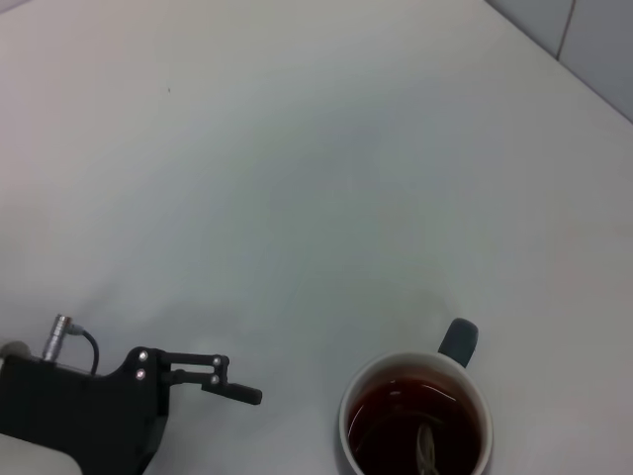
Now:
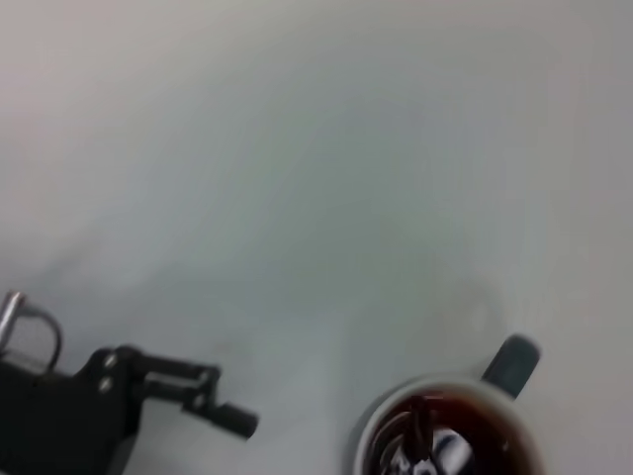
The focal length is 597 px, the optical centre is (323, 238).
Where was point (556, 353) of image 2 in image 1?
[500, 335]
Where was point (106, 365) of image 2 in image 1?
[140, 359]
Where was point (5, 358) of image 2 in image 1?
[57, 366]
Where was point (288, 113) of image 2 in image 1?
[267, 168]
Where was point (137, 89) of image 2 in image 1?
[142, 161]
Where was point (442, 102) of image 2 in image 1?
[391, 148]
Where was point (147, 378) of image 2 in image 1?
[173, 368]
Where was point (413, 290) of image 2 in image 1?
[381, 297]
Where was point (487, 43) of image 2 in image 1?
[423, 99]
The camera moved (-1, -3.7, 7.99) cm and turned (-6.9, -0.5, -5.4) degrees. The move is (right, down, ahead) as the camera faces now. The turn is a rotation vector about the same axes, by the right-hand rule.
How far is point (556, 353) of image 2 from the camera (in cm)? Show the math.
Match in image 1: (500, 335)
Lens distortion: small
With the camera's turn undone = (500, 335) rotated by (6.9, 0.5, 5.4) degrees = (497, 279)
Shift in y = 279 - 353 = -74 px
Pixels from centre = 279 - 238 = 41 px
Depth = (focal length × move down - pixels from centre × move ahead) / shift = (597 × (-3.7) - 41 × 7.99) / (-74) = (-2208.9 - 327.59) / (-74) = -2536.49 / (-74) = 34.3 cm
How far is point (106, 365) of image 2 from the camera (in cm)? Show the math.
Match in image 1: (140, 359)
Lens distortion: small
With the camera's turn undone = (140, 359) rotated by (6.9, 0.5, 5.4) degrees = (141, 268)
Shift in y = 268 - 365 = -97 px
Pixels from centre = 268 - 238 = 30 px
Depth = (focal length × move down - pixels from centre × move ahead) / shift = (597 × (-3.7) - 30 × 7.99) / (-97) = (-2208.9 - 239.7) / (-97) = -2448.6 / (-97) = 25.2 cm
